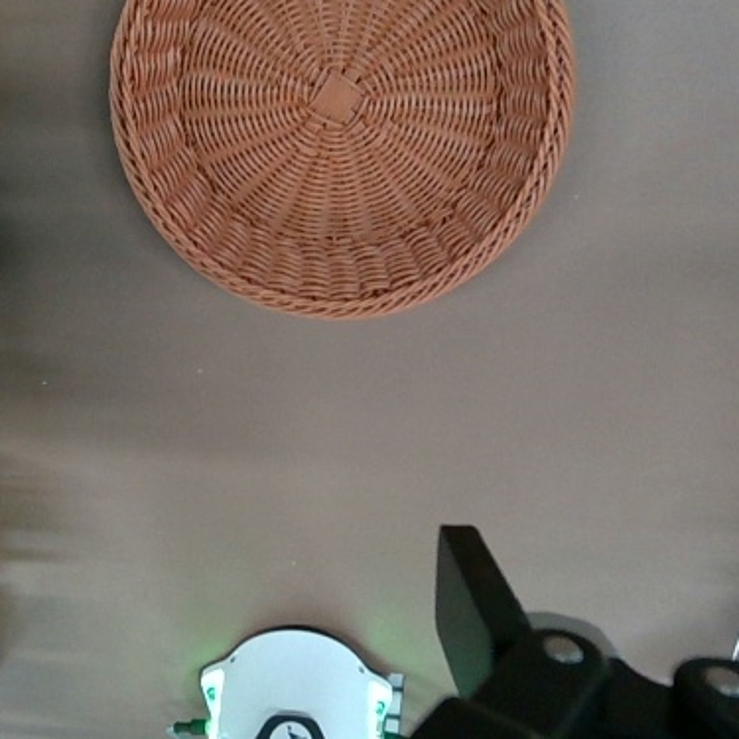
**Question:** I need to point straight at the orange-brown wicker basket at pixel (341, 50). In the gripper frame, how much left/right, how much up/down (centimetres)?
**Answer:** 5.8 cm to the right and 15.3 cm up.

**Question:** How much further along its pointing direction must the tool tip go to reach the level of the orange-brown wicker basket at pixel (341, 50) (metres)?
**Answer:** 0.374 m.

